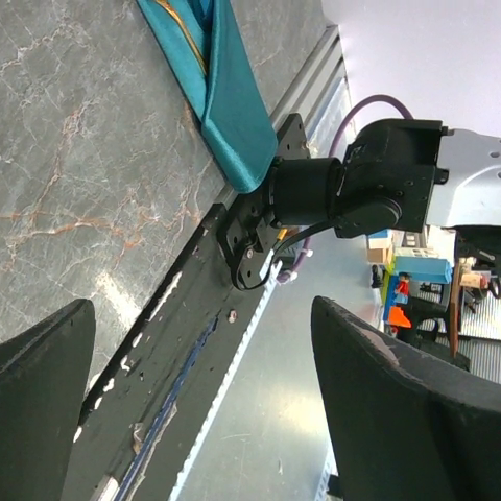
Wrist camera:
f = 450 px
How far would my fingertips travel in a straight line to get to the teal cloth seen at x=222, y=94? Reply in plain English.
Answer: roughly 22.7 centimeters
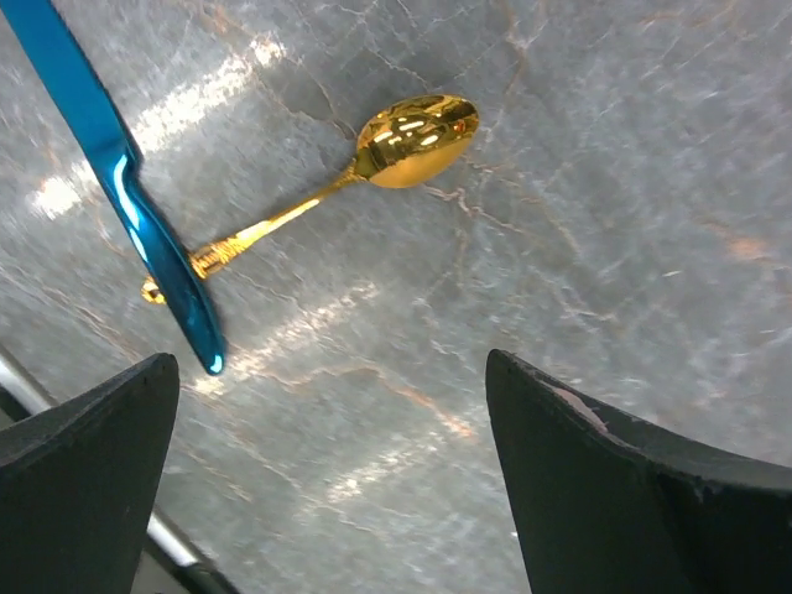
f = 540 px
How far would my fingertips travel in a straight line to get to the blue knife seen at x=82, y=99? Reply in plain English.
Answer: roughly 15.5 centimeters
